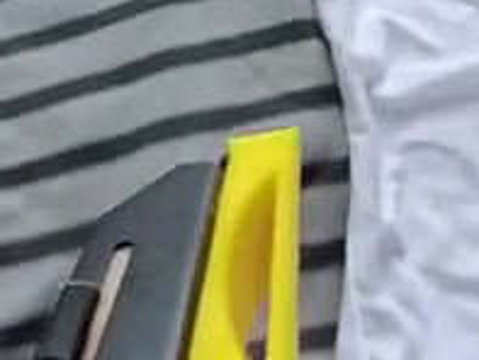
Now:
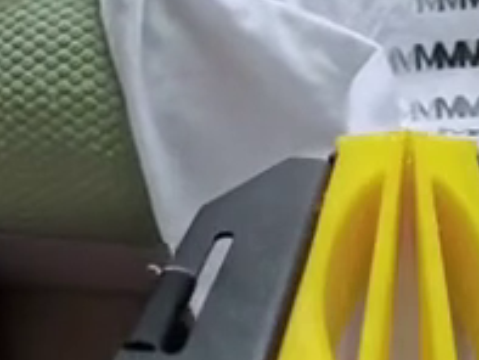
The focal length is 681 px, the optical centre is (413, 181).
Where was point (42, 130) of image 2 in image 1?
out of view
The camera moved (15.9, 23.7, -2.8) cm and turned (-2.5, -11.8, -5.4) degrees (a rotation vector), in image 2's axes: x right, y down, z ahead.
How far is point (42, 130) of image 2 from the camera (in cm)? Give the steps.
Match in image 1: out of view, so can't triangulate
Depth ≈ 29.9 cm
